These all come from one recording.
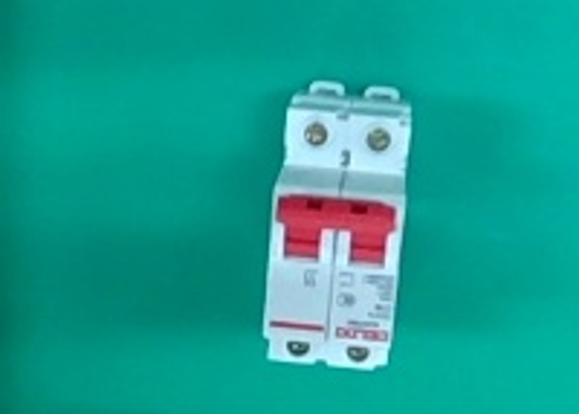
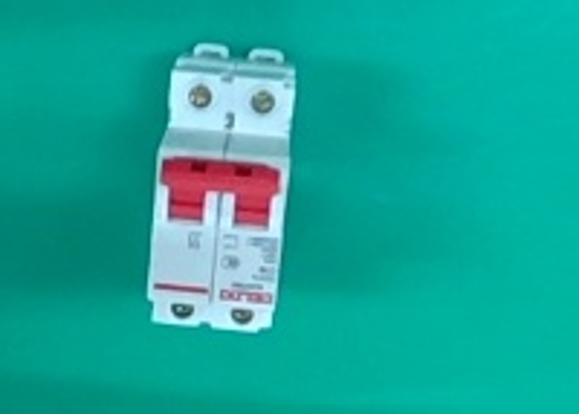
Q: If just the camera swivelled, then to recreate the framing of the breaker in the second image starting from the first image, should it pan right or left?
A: right
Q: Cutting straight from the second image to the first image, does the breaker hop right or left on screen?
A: right
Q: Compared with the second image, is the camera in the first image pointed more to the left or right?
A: left
